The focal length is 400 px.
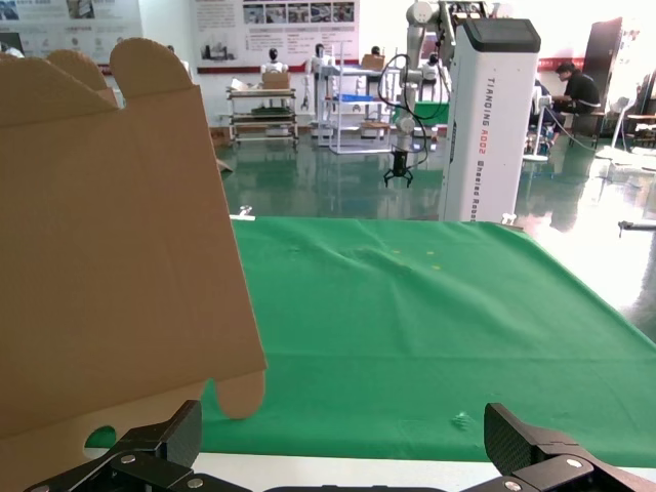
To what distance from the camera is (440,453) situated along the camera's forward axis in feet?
1.060

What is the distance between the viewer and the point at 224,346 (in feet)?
1.152

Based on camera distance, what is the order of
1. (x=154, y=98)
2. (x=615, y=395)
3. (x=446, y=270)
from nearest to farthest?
(x=154, y=98) < (x=615, y=395) < (x=446, y=270)

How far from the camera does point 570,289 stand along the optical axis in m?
0.594

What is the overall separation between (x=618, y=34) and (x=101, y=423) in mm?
5540

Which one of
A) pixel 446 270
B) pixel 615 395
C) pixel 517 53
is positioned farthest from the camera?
pixel 517 53

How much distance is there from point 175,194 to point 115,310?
10.8cm

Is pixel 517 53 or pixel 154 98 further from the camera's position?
pixel 517 53

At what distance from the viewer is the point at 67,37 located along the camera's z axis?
15.540 feet

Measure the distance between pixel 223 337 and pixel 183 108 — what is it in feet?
0.620

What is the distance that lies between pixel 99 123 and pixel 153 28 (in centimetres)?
569.6

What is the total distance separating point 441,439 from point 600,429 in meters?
0.147

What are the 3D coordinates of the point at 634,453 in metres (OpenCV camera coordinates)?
(0.253, 0.170, 0.329)

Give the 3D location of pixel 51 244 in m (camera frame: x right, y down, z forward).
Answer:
(-0.210, -0.003, 0.299)

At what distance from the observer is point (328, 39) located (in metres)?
5.133

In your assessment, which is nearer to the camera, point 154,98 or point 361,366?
point 154,98

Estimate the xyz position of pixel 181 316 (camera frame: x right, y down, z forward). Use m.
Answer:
(-0.124, 0.057, 0.335)

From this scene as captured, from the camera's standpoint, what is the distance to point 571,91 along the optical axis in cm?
454.7

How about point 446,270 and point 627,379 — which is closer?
point 627,379

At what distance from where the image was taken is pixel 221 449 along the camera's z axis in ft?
1.055

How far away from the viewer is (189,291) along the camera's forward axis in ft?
1.085

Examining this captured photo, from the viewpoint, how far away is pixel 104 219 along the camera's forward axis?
0.302 meters

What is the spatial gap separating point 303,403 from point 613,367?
341 millimetres
